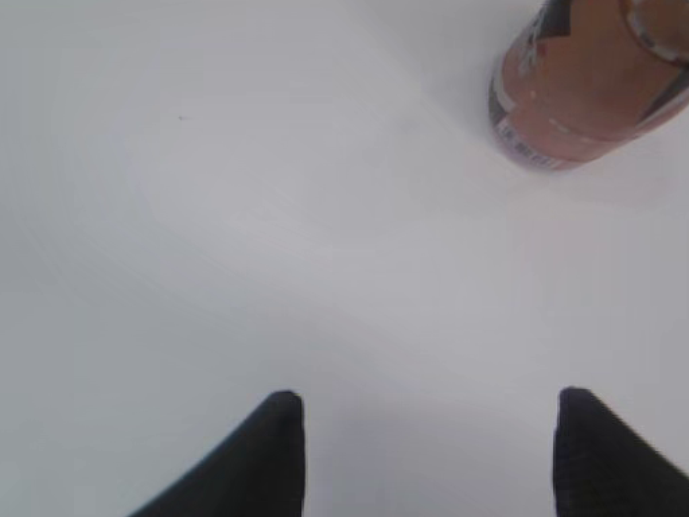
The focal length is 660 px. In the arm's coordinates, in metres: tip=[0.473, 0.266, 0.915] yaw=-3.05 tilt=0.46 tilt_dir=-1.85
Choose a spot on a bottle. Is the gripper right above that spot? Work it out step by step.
Bottle: at (629, 39)
Going straight down, the gripper lands at: (362, 364)
Error right in the image ≈ 0.062 m
Error up in the image ≈ 0.096 m
Image right, in the arm's axes = (cos(yaw), sin(yaw)) = (cos(-3.05), sin(-3.05)) = (-0.996, -0.091)
Image up, in the arm's axes = (-sin(yaw), cos(yaw)) = (0.091, -0.996)
Move = error right * image right + error up * image up = 0.062 * (-0.996, -0.091) + 0.096 * (0.091, -0.996) = (-0.053, -0.101) m
Goal = tip + move = (0.473, 0.266) + (-0.053, -0.101) = (0.420, 0.165) m
Length of the move = sqrt((-0.053)^2 + (-0.101)^2) = 0.114 m
Lined up (within 0.02 m)? 0.114 >= 0.02, so no
